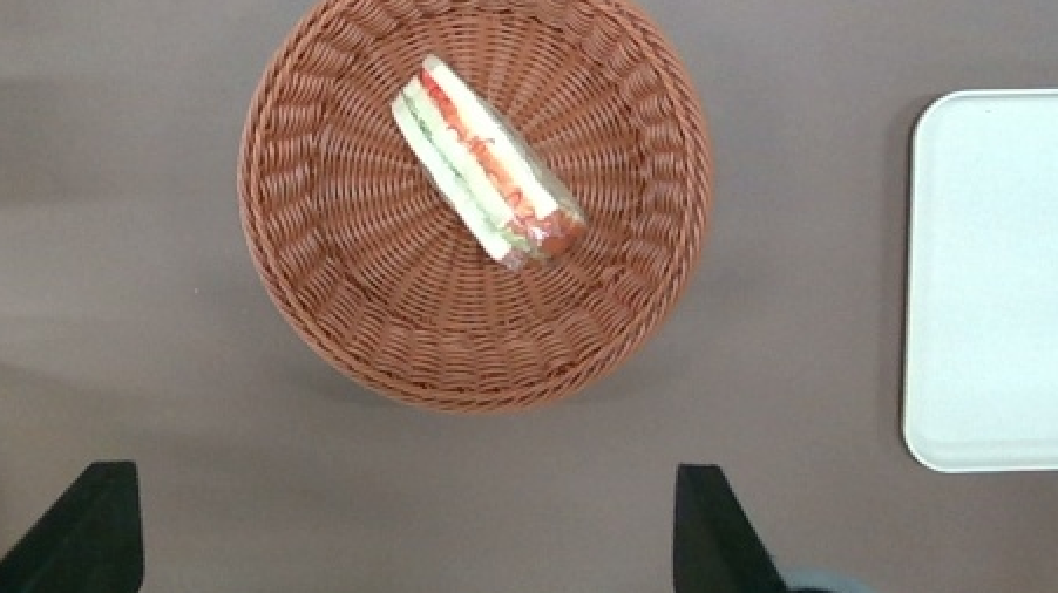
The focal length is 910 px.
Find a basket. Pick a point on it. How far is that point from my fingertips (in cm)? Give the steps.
Where the fingertips would meet: pixel (415, 476), depth ≈ 16.3 cm
Basket: pixel (369, 266), depth ≈ 61.4 cm
Forward = object depth - fingertip depth = 61.4 - 16.3 = 45.1 cm
Right of the fingertips ≈ -6.4 cm
Down from the fingertips ≈ 0.2 cm
Total distance = √(forward² + right² + down²) = √(45.1² + (-6.4)² + 0.2²) = 45.6 cm
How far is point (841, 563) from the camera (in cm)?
64.9
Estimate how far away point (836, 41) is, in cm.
60.4
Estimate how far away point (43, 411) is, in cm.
64.5
